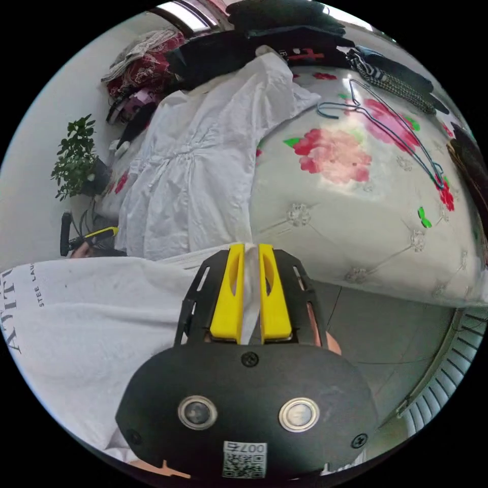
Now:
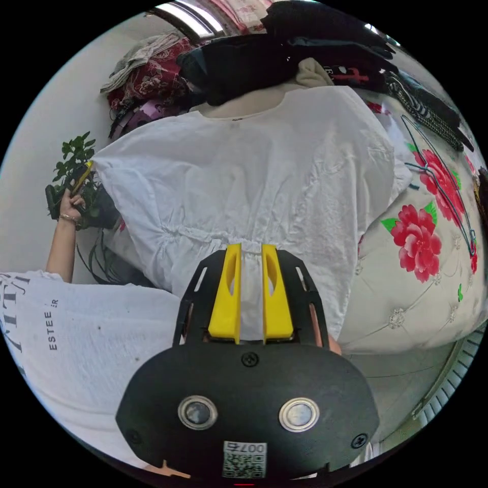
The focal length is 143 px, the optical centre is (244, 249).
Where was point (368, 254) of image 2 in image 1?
[263, 161]
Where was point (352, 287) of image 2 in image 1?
[243, 184]
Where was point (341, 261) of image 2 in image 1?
[236, 168]
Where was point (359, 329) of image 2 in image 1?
[251, 221]
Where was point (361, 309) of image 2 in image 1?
[251, 202]
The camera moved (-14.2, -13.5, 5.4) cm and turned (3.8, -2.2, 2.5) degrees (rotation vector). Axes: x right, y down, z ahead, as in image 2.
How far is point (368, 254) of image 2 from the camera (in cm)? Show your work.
In image 1: (263, 161)
Lens distortion: too large to triangulate
Depth by eye ~ 15.6 cm
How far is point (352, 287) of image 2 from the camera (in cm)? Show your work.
In image 1: (243, 184)
Lens distortion: too large to triangulate
Depth by eye ~ 15.7 cm
